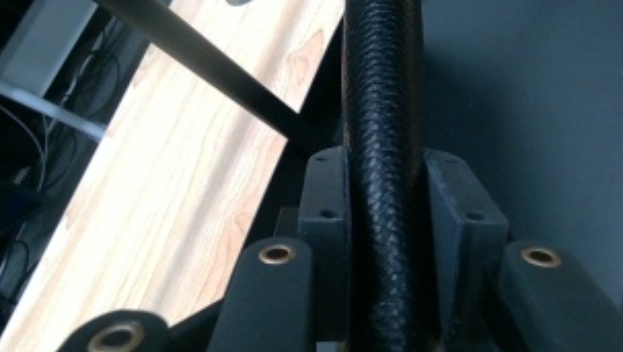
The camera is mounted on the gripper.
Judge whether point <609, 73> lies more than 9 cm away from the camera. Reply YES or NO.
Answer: YES
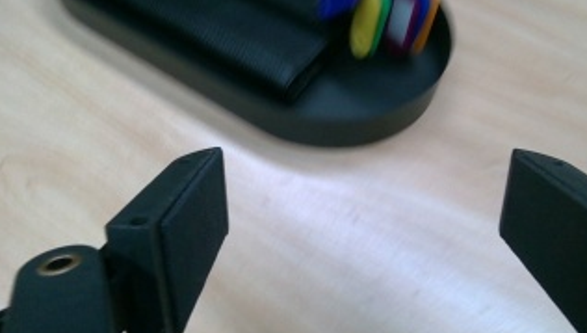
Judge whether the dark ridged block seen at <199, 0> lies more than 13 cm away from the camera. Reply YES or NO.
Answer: YES
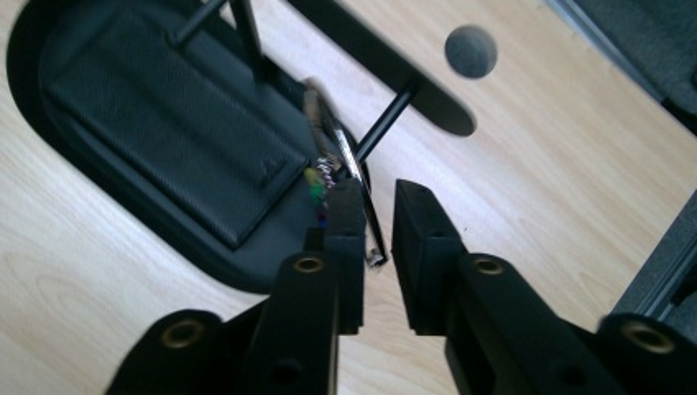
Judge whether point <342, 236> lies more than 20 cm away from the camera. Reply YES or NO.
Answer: NO
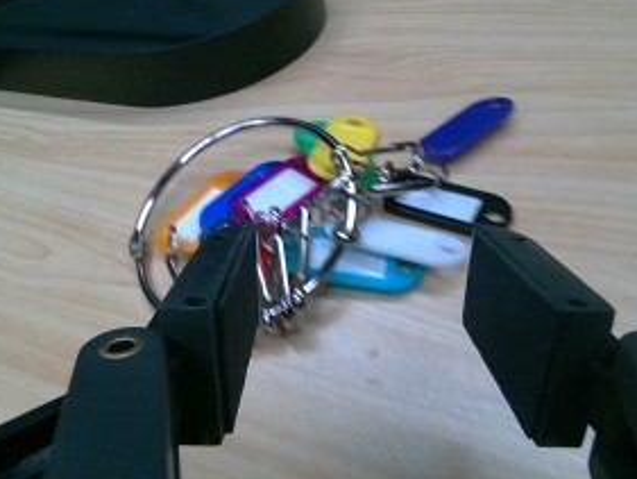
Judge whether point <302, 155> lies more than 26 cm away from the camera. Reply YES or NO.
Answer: NO
